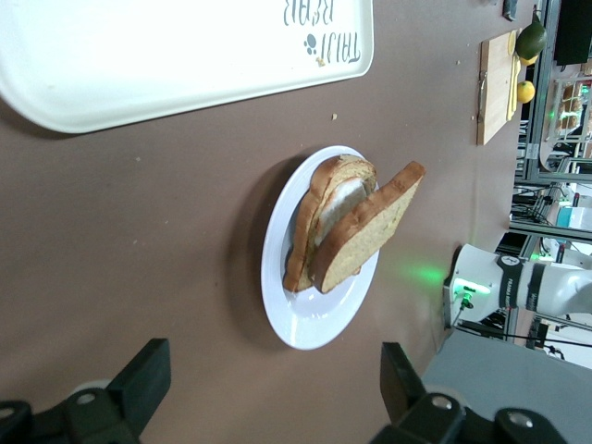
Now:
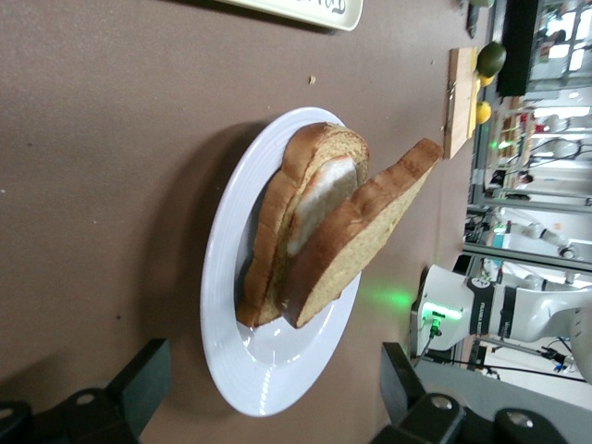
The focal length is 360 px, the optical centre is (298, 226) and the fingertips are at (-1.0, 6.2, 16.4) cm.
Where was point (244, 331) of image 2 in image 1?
[288, 295]
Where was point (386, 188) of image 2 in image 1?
[376, 203]
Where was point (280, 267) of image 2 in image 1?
[311, 254]
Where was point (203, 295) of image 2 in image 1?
[262, 271]
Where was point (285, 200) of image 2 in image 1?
[311, 211]
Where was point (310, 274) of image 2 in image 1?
[326, 259]
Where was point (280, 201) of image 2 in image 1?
[309, 212]
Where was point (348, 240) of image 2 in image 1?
[348, 238]
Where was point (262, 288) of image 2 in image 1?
[299, 267]
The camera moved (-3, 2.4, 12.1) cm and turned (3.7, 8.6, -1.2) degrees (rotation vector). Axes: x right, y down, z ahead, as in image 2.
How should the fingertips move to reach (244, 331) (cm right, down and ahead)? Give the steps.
Match in image 1: (288, 295)
Lens distortion: small, but the point shifts too little to triangulate reliably
Estimated depth ~ 23.7 cm
Right of the camera = (x - centre x) * depth / focal length = (244 - 298) * 23.7 / 360 = -3.6 cm
Down from the camera = (y - centre y) * depth / focal length = (331 - 226) * 23.7 / 360 = 6.9 cm
Offset = (right, down, depth) - fingertips = (-3.6, 6.9, 23.7) - (-1.0, 6.2, 16.4) = (-2.6, 0.7, 7.3) cm
Between the fingers? no
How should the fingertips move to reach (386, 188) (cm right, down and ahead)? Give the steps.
Match in image 1: (376, 203)
Lens distortion: small
With the camera's turn undone = (376, 203) rotated by (-3.7, -8.6, 1.2) degrees = (321, 228)
Disparity in x = 321 - 386 = -65 px
Pixels from centre = 321 - 298 = 23 px
Depth = (focal length * move right - pixels from centre * move ahead) / disparity = (360 * (-3) - 23 * 12.1) / (-65) = (-1080 - 278.3) / (-65) = -1358.3 / (-65) = 20.9 cm
Right of the camera = (x - centre x) * depth / focal length = (386 - 298) * 20.9 / 360 = 5.1 cm
Down from the camera = (y - centre y) * depth / focal length = (188 - 226) * 20.9 / 360 = -2.2 cm
Offset = (right, down, depth) - fingertips = (5.1, -2.2, 20.9) - (-1.0, 6.2, 16.4) = (6.1, -8.4, 4.5) cm
Between the fingers? no
